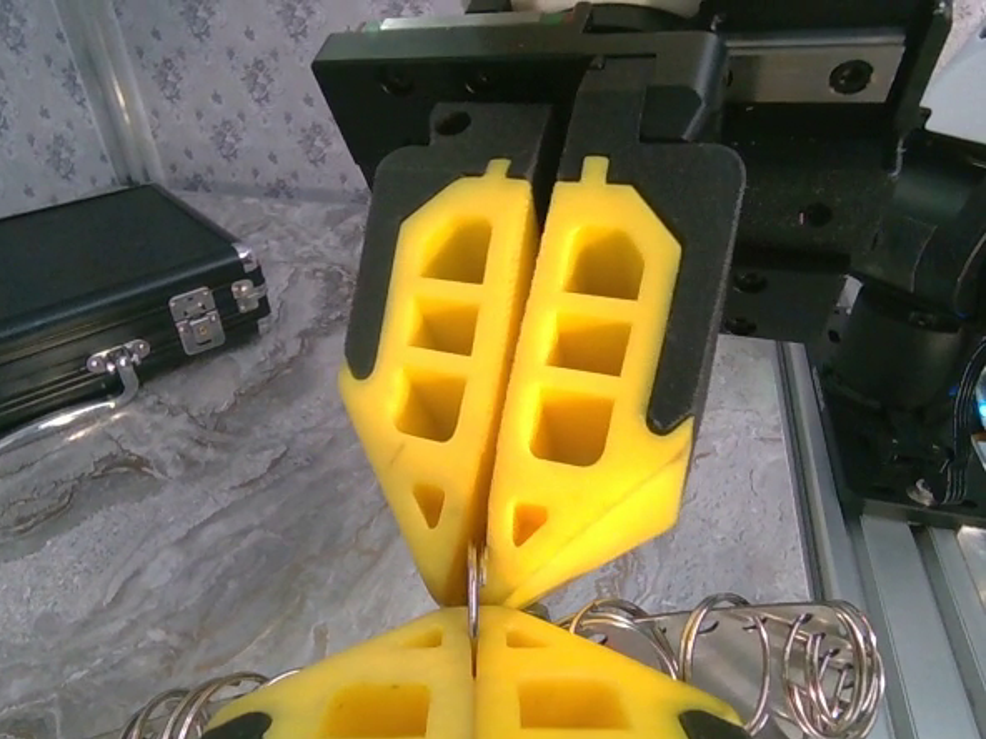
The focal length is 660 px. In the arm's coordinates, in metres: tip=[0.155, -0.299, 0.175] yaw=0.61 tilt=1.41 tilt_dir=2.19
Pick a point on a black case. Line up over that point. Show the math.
Black case: at (37, 292)
Going straight down, the gripper lands at: (470, 646)
Error right in the picture ≈ -0.262 m
Error up in the picture ≈ 0.295 m
Picture right, in the arm's axes = (cos(yaw), sin(yaw)) = (cos(0.61), sin(0.61)) = (0.820, 0.573)
Picture up, in the arm's axes = (-sin(yaw), cos(yaw)) = (-0.573, 0.820)
Move = error right · picture right + error up · picture up = -0.262 · (0.820, 0.573) + 0.295 · (-0.573, 0.820) = (-0.384, 0.092) m
New position = tip + move = (0.155, -0.299) + (-0.384, 0.092) = (-0.229, -0.207) m
Length of the move = √((-0.384)² + 0.092²) = 0.395 m
Lined up before the move (within 0.02 m)? 0.395 ≥ 0.02, so no
